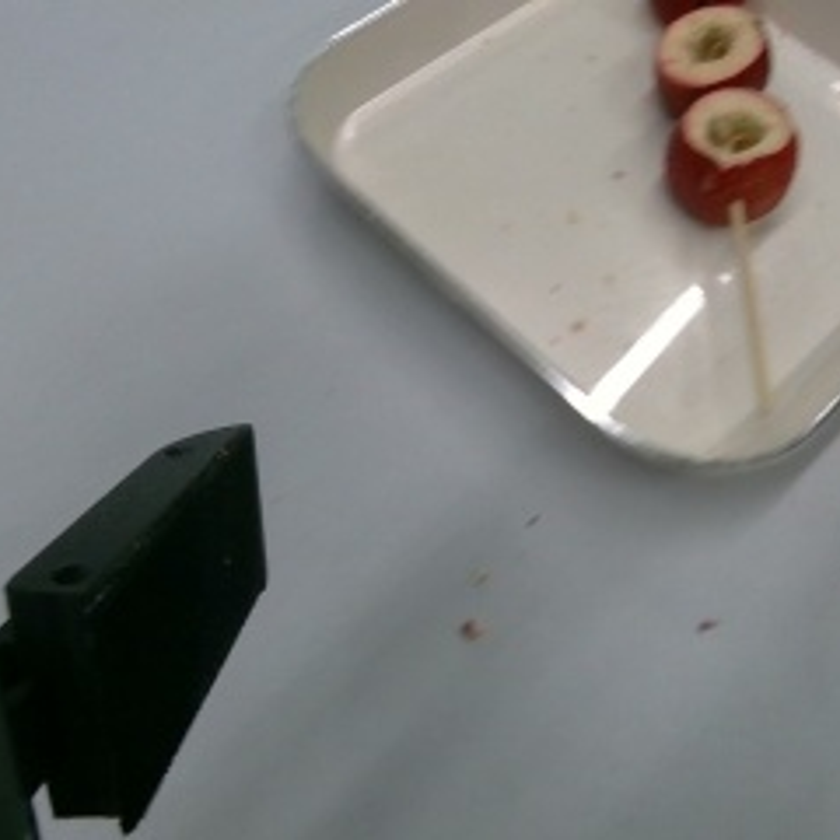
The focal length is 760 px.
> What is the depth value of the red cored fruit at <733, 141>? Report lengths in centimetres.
~17.9 cm
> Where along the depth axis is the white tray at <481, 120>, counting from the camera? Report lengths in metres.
~0.204 m
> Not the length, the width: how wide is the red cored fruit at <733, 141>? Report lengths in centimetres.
~3.0 cm
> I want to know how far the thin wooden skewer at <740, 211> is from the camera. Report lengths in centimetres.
~18.2 cm
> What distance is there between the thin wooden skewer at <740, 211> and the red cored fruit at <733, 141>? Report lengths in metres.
~0.016 m
